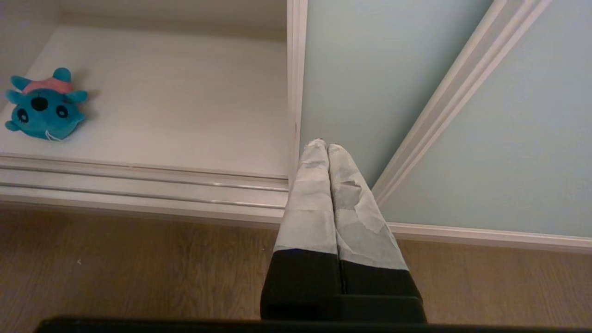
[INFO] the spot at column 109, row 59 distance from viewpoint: 0.832 meters.
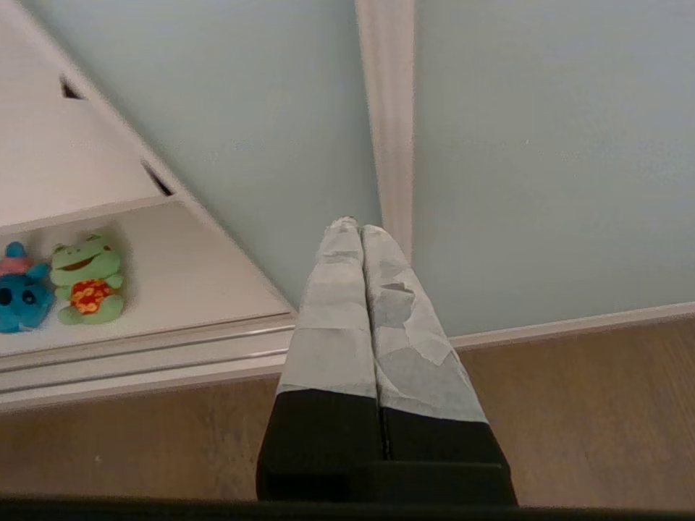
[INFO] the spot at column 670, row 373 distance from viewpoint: 0.881 meters.
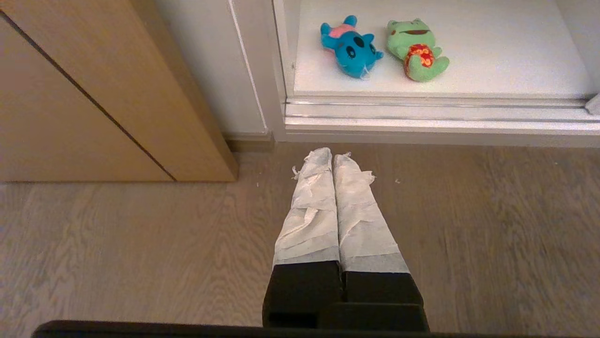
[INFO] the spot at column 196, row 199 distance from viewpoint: 0.795 meters.
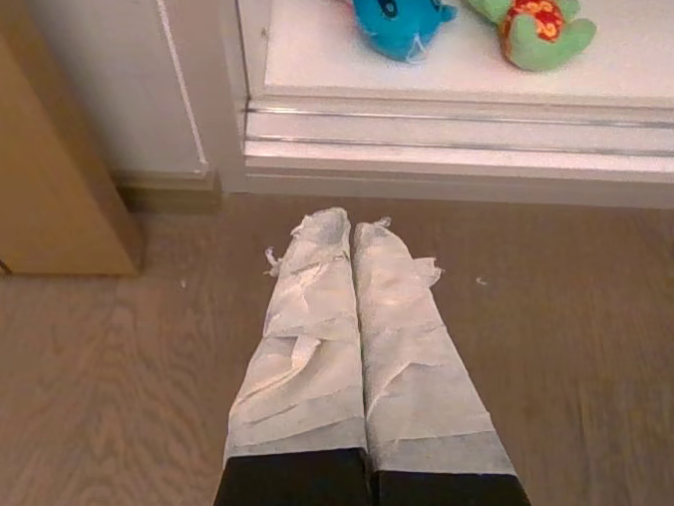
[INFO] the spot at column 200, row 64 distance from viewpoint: 0.626 meters.
